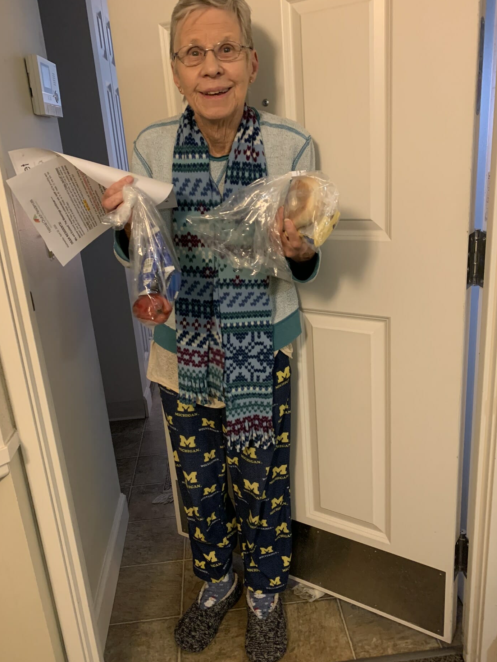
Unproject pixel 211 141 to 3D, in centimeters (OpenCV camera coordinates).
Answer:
(-8, -40, 107)

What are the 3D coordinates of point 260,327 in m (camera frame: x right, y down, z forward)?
(0.02, -0.01, 1.10)

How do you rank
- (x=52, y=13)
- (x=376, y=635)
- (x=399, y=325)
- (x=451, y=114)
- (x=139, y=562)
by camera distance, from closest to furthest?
(x=451, y=114) → (x=399, y=325) → (x=376, y=635) → (x=139, y=562) → (x=52, y=13)

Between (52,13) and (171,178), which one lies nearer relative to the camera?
(171,178)

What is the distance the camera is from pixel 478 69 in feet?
3.11

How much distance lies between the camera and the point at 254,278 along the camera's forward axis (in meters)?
1.08

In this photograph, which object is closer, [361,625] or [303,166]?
[303,166]

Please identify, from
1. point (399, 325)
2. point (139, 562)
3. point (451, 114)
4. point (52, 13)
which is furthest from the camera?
point (52, 13)

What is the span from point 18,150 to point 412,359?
2.96ft

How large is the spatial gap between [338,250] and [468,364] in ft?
1.31

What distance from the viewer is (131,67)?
126 centimetres

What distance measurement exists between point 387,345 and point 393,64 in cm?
59

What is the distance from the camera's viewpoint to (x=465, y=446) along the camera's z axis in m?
1.25

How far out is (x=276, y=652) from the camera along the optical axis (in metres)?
1.33

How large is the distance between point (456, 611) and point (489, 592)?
0.72 feet

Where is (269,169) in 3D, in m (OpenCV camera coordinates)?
(0.04, -0.34, 1.07)

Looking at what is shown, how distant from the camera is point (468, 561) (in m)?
1.26

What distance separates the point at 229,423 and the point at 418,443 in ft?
1.48

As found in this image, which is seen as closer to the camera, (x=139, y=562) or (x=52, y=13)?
(x=139, y=562)

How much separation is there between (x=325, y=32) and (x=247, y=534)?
3.89 feet

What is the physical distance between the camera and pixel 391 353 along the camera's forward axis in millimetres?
1184

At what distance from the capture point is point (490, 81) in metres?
0.98

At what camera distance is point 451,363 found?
1125mm
